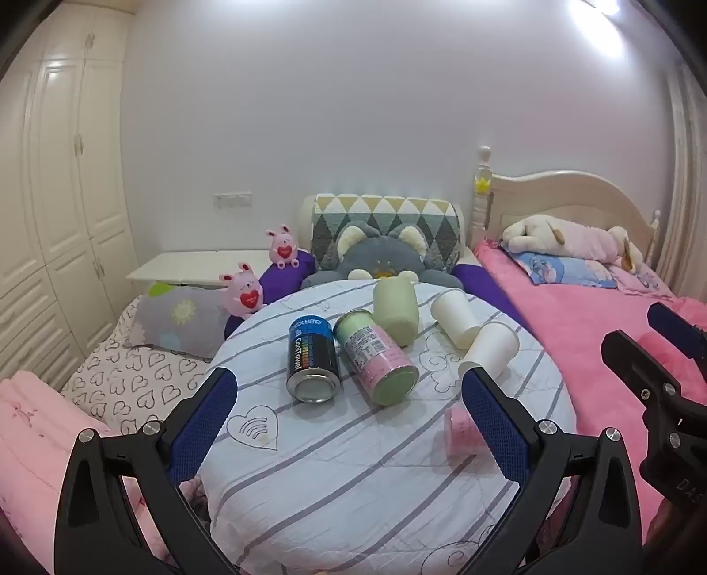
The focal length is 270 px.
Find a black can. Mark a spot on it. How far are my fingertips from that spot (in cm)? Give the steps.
Where the fingertips would meet: pixel (347, 361), depth ≈ 13.1 cm
Black can: pixel (313, 368), depth ≈ 30.0 cm
Ahead = object depth - fingertip depth = 30.0 - 13.1 = 16.9 cm
Right of the fingertips ≈ -3.9 cm
Down from the fingertips ≈ 5.3 cm
Total distance = sqrt(ahead^2 + right^2 + down^2) = sqrt(16.9^2 + (-3.9)^2 + 5.3^2) = 18.1 cm
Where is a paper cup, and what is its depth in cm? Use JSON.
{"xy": [497, 344], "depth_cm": 32.6}
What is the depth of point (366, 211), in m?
1.180
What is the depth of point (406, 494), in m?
0.210
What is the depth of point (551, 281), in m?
0.920
